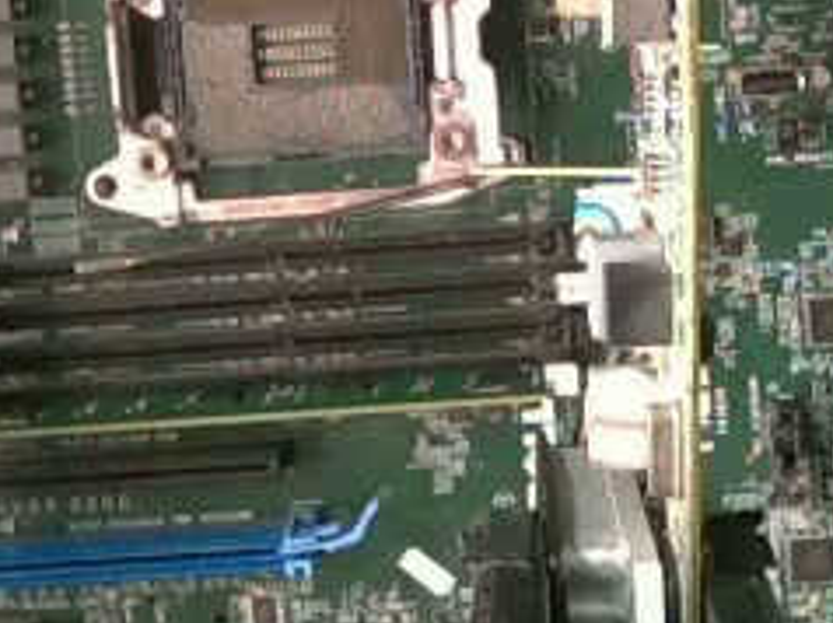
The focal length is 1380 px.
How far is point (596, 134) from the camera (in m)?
0.323
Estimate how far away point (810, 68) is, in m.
0.314
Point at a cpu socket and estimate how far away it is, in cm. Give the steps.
Location: (285, 47)
Edges: (109, 67), (478, 37)
Apparent span = √((478 − 109)² + (67 − 37)²) = 370 px
Actual span ≈ 8.6 cm
Depth = focal length × actual span / apparent span = 1380 × 8.6 / 370 = 32.1 cm
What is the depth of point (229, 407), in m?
0.308
